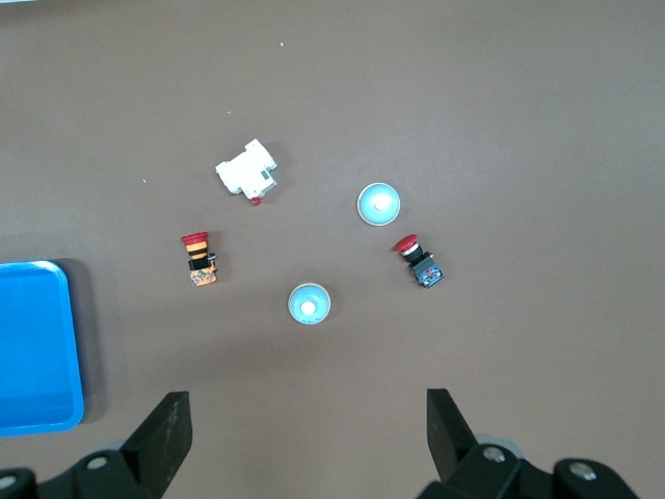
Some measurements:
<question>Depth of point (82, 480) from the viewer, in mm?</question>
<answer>Approximately 97 mm.</answer>
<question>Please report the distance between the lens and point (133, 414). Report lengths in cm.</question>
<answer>Close to 63.7 cm.</answer>
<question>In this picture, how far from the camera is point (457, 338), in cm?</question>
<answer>That's 62.7 cm.</answer>
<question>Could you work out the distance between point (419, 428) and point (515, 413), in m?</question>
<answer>Around 0.156 m.</answer>
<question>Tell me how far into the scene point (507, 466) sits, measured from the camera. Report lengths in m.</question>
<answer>Roughly 0.099 m from the viewpoint.</answer>
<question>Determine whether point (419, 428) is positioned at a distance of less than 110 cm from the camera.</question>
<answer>yes</answer>
